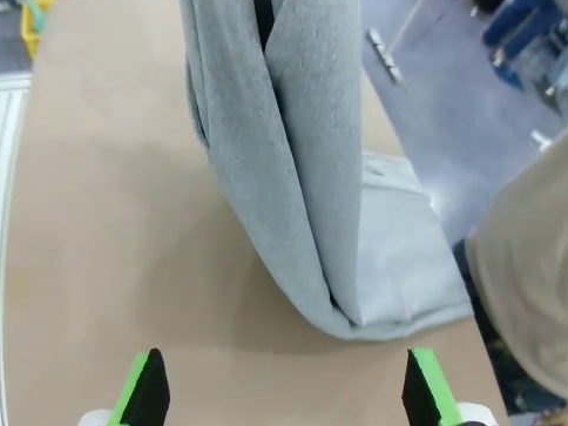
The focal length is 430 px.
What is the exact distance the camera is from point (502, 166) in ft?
7.389

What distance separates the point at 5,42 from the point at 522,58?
3.981 metres

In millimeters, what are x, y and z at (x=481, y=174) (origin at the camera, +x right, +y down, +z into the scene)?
(1067, -223, 2139)

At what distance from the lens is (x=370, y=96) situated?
0.745 metres

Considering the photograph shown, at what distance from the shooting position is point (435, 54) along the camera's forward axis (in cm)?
272.8

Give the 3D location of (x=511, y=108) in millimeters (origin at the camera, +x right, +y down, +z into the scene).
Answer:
(1604, -768, 2683)

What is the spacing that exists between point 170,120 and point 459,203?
1.709 m

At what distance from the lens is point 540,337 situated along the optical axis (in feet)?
1.633

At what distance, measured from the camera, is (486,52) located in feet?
10.138

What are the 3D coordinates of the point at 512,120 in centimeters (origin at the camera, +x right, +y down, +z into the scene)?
(155.3, -65.9, 259.3)

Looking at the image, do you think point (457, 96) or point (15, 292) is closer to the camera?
point (15, 292)

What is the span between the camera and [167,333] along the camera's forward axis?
427 millimetres

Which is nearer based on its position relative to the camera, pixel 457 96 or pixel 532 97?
pixel 457 96

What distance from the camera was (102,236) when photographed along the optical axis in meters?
0.463

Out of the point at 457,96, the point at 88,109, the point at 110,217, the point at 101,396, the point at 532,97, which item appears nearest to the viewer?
the point at 101,396

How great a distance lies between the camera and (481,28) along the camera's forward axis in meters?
3.356

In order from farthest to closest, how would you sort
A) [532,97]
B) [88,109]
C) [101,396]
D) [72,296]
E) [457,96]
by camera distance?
[532,97] → [457,96] → [88,109] → [72,296] → [101,396]

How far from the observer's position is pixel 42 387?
0.354 metres

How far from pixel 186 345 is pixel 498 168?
7.440ft

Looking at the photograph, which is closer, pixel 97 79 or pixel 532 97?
pixel 97 79

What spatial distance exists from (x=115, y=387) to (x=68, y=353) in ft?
0.199

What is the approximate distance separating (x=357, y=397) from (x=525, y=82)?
346.8 centimetres

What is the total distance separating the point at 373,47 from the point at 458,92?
2.025ft
